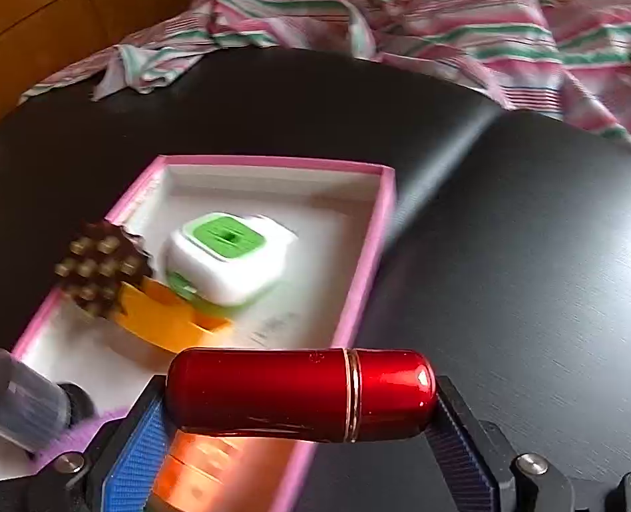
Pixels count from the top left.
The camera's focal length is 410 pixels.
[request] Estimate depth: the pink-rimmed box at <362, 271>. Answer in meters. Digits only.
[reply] 0.205
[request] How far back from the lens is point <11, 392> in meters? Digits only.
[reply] 0.146
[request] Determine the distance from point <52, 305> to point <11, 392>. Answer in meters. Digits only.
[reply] 0.095
